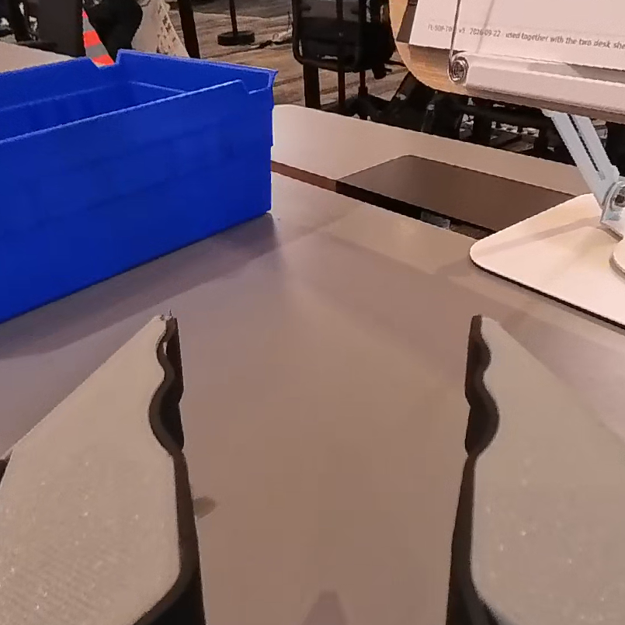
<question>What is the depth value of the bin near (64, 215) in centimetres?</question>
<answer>Close to 38.8 cm.</answer>
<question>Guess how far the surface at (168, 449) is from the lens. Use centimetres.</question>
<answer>It's roughly 9.3 cm from the lens.</answer>
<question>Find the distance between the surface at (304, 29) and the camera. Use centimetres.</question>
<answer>The surface at (304, 29) sits about 308.9 cm away.</answer>
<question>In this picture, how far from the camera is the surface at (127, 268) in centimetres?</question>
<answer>That's 43.9 cm.</answer>
